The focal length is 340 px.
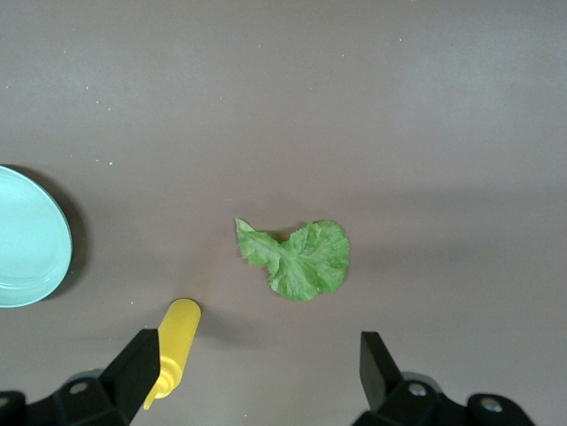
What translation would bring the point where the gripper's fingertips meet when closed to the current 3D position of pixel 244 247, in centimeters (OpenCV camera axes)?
(-4.6, -1.4, 31.3)

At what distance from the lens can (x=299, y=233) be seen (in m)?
0.458

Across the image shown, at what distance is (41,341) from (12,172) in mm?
261

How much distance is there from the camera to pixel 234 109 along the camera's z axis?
43.5 centimetres

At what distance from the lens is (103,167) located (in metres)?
0.449

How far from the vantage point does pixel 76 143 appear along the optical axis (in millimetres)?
441

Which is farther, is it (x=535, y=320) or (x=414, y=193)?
(x=535, y=320)

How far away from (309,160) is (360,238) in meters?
0.131

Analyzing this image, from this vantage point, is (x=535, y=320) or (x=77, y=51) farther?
(x=535, y=320)

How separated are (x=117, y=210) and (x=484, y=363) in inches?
23.72

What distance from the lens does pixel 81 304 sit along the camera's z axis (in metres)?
0.500

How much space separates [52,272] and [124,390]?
444 mm

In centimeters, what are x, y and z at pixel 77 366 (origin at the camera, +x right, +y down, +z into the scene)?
(-32.2, 23.4, 52.5)

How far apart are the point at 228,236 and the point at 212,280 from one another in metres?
0.072

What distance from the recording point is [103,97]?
16.81 inches

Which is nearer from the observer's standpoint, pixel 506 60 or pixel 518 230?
pixel 506 60

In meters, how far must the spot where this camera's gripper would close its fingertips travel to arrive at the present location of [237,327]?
0.374

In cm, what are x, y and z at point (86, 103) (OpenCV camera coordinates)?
(-25.1, -14.0, 42.8)

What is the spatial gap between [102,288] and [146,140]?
0.744 ft

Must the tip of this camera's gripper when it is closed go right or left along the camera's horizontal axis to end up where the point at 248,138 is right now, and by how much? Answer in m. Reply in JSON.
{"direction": "left", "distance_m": 0.037}

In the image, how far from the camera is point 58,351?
0.518m

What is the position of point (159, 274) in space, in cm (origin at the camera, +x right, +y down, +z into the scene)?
(-18.0, 8.6, 49.0)

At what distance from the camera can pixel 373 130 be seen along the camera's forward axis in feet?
1.463

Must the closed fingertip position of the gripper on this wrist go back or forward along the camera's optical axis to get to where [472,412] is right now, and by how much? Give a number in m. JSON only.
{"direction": "back", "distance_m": 0.069}

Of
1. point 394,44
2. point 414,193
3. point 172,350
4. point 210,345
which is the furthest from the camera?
point 210,345

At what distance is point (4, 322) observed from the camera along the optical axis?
0.503 meters

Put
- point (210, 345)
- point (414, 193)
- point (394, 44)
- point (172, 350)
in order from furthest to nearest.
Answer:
point (210, 345) → point (414, 193) → point (394, 44) → point (172, 350)
